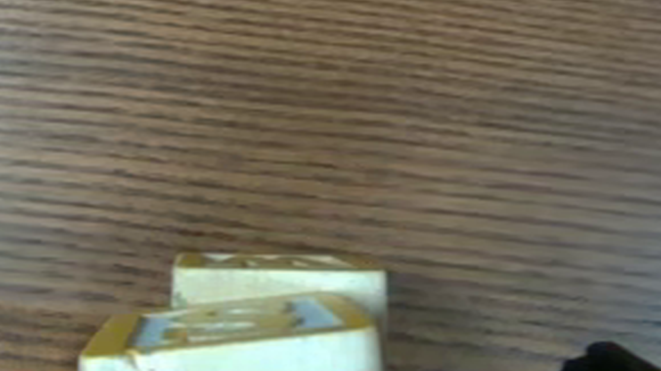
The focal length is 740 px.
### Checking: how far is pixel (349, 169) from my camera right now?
13.6 cm

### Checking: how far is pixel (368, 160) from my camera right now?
13.6 cm

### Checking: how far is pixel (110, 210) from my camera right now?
12.9 cm

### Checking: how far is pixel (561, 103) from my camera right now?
14.2 cm

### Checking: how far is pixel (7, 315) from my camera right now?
12.6 cm

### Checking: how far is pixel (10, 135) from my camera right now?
12.7 cm

